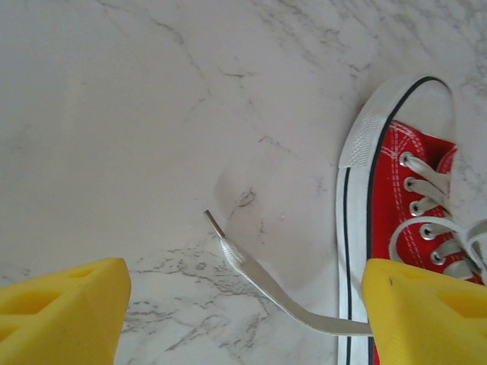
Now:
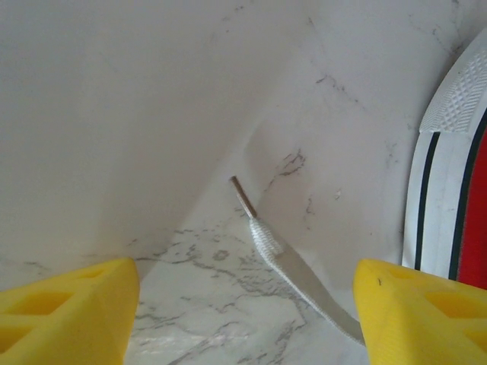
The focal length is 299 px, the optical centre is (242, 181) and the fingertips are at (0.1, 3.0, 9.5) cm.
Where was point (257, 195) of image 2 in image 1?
[224, 222]
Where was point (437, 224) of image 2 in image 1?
[355, 233]
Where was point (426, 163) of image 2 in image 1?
[344, 189]
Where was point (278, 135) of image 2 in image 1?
[235, 179]
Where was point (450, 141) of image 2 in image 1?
[357, 173]
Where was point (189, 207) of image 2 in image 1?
[177, 233]
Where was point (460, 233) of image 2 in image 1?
[370, 238]
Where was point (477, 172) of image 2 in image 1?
[375, 194]
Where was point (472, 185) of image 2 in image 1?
[373, 203]
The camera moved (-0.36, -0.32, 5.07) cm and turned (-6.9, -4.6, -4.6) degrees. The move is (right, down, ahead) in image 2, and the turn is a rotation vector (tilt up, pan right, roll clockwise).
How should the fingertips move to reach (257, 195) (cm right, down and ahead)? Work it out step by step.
In image 1: (224, 222)
Lens distortion: small, but the parallax is too slight for a reliable depth
Depth by eye ≈ 11.2 cm
Right of the camera = (x - centre x) · depth / focal length = (257 - 242) · 11.2 / 299 = 0.6 cm
Down from the camera = (y - centre y) · depth / focal length = (195 - 181) · 11.2 / 299 = 0.5 cm
Offset = (right, down, depth) - fingertips = (0.6, 0.5, 11.2) - (0.1, 3.0, 9.5) = (0.5, -2.5, 1.7) cm
Between the fingers? no
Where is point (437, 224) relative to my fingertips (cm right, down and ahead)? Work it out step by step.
In image 1: (355, 233)
Lens distortion: small
Corrected for the turn = (355, 233) rotated by (6.9, 4.6, 4.6) degrees = (378, 208)
Parallax in x = 378 - 437 = -59 px
Pixels from centre = 378 - 242 = 136 px
Depth = (focal length · move right - pixels from centre · move ahead) / parallax = (299 · (-0.36) - 136 · 5.07) / (-59) = (-107.64 - 689.52) / (-59) = -797.16 / (-59) = 13.5 cm
Right of the camera = (x - centre x) · depth / focal length = (437 - 242) · 13.5 / 299 = 8.8 cm
Down from the camera = (y - centre y) · depth / focal length = (224 - 181) · 13.5 / 299 = 1.9 cm
Offset = (right, down, depth) - fingertips = (8.8, 1.9, 13.5) - (0.1, 3.0, 9.5) = (8.7, -1.1, 4.0) cm
Between the fingers? no
